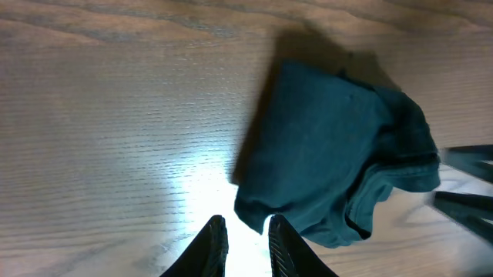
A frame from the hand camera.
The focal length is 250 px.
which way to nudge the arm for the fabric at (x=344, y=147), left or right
The side of the gripper that the fabric at (x=344, y=147) is on is the right.
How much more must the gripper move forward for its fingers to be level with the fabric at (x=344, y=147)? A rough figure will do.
The approach-axis offset between the TCP and the fabric at (x=344, y=147) is 116 mm.
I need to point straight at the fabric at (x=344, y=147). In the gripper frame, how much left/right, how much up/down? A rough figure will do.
To line the gripper up with the fabric at (x=344, y=147) in its own frame, it should move 82 mm to the right and 27 mm down.
